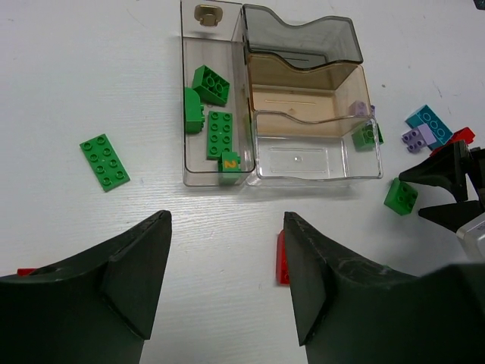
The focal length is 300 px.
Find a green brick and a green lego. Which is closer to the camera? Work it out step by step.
Green brick: pixel (402, 196), depth ≈ 40.8 cm
Green lego: pixel (107, 166), depth ≈ 34.7 cm
Depths: 34.7 < 40.8
Answer: green lego
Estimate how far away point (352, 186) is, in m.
0.421
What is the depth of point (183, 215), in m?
0.359
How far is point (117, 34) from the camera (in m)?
0.405
